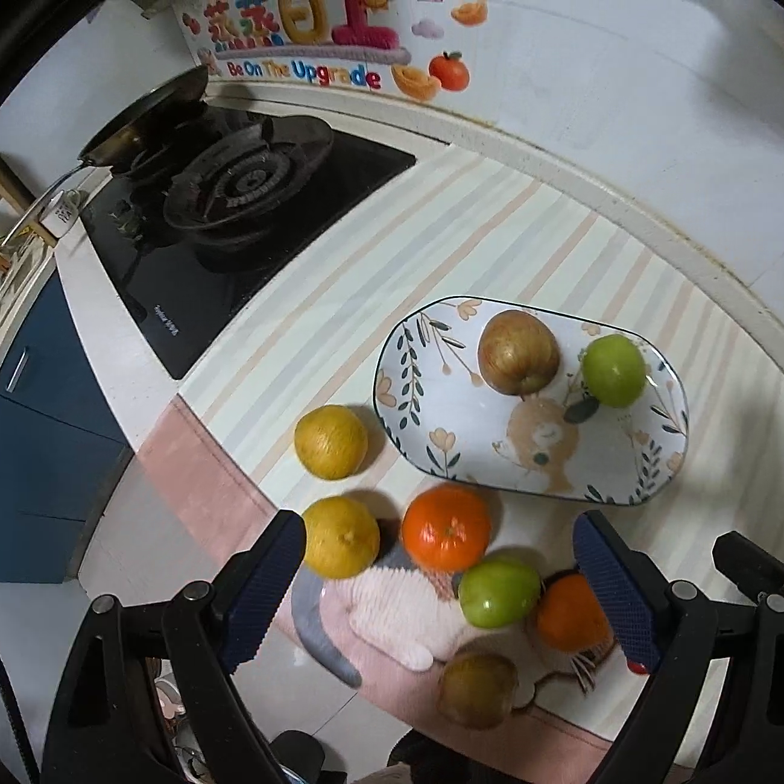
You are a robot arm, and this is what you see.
From the camera's point of view, is the oval patterned plate or the brown-red apple at <517, 353> farther away?
Answer:
It would be the oval patterned plate.
How wide is the brown-red apple at <517, 353>, for grasping purposes? Use m.
Answer:
It measures about 0.064 metres.
i need the depth for the gas stove
Use m.
Answer:
It's 0.386 metres away.
Which would the camera see as farther away: the brownish fruit or the green apple at <613, 369>?
Answer:
It's the green apple.
